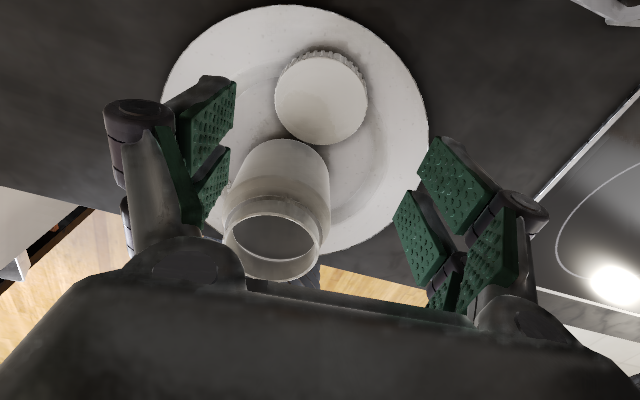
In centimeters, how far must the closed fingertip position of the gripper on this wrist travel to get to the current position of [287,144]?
13.8

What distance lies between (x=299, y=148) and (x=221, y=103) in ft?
0.512

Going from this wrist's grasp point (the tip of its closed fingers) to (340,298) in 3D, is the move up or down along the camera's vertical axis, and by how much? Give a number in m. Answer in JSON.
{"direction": "down", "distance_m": 0.030}

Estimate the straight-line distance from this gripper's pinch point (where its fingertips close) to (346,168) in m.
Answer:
0.166

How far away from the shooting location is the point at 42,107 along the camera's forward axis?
262 millimetres

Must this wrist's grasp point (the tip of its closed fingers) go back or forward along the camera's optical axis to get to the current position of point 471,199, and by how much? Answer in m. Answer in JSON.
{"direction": "back", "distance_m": 0.032}

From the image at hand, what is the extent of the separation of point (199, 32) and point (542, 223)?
259 mm

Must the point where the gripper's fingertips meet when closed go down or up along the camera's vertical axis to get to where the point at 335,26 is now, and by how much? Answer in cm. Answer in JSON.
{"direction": "up", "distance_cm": 11.4}

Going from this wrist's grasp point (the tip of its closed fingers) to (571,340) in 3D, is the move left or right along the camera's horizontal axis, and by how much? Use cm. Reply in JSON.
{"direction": "right", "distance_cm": 3.9}

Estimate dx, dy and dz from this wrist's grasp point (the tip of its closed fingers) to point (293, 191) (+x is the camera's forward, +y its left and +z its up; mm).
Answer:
(80, 22, -7)

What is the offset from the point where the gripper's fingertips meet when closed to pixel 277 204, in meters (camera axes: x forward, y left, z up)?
(0.068, 0.032, -0.017)

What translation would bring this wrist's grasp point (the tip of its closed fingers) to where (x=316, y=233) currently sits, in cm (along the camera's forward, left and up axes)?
(7.8, 0.5, -3.8)

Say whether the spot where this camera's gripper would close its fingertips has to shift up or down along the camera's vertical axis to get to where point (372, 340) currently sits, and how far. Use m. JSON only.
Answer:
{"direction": "down", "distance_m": 0.031}

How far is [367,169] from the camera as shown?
0.291 metres

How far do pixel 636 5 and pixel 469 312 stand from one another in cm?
20.0

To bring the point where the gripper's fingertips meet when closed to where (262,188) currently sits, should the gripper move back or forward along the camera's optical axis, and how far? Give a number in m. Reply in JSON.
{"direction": "forward", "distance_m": 0.078}

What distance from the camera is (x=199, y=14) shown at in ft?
0.726

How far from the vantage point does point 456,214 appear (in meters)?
0.103

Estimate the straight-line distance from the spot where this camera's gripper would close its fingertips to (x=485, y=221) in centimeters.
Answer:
6.6

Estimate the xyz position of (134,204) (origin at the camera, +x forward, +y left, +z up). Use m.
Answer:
(0.054, 0.035, -0.001)
